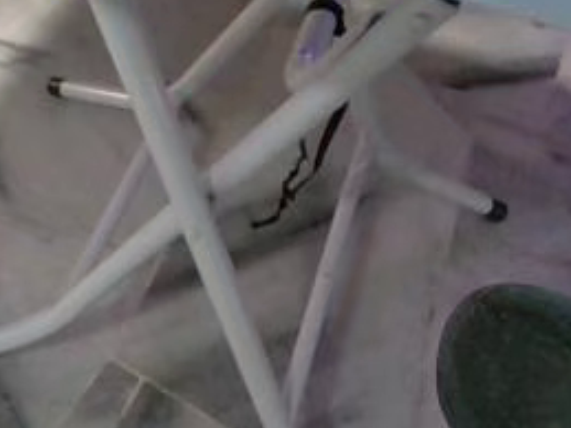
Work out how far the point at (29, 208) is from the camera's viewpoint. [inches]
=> 40.2
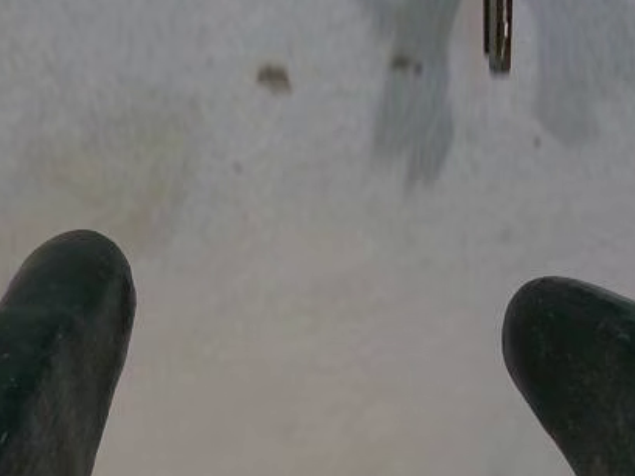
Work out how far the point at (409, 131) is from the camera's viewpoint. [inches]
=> 6.5
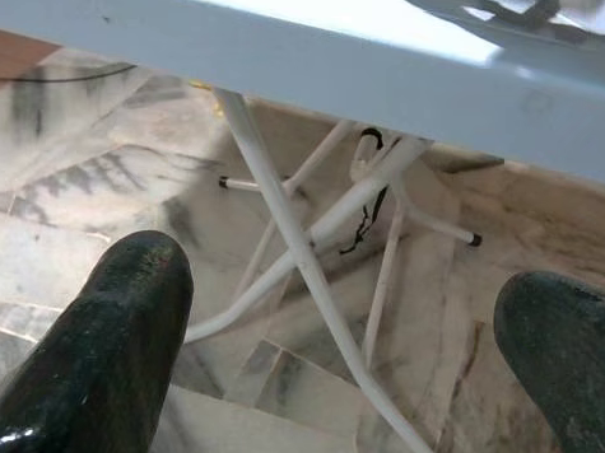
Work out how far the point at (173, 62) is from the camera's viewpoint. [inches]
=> 9.5
